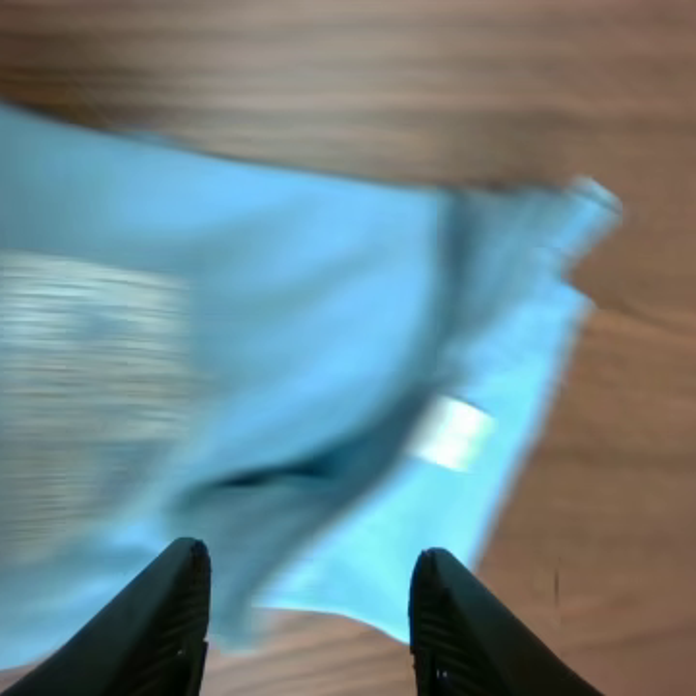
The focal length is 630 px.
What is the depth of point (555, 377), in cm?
28.9
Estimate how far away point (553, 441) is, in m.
0.300
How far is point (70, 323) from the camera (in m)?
0.229
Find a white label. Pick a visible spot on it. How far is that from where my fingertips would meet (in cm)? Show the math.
Where the fingertips would meet: at (308, 572), depth ≈ 9.5 cm
White label: at (457, 426), depth ≈ 26.1 cm
Forward = object depth - fingertip depth = 26.1 - 9.5 = 16.6 cm
Right of the fingertips ≈ 6.0 cm
Down from the fingertips ≈ -0.2 cm
Distance = √(forward² + right² + down²) = √(16.6² + 6.0² + (-0.2)²) = 17.7 cm
